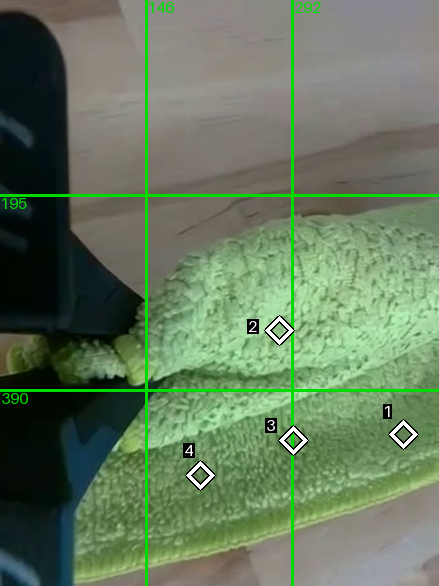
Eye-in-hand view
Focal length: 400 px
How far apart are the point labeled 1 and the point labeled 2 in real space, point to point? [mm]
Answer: approx. 66mm
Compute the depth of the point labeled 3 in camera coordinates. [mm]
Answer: approx. 126mm
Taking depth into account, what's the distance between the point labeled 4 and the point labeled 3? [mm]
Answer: approx. 32mm
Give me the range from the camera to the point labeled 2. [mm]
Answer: approx. 106mm
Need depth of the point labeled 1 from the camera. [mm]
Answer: approx. 134mm
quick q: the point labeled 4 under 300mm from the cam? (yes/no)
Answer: yes
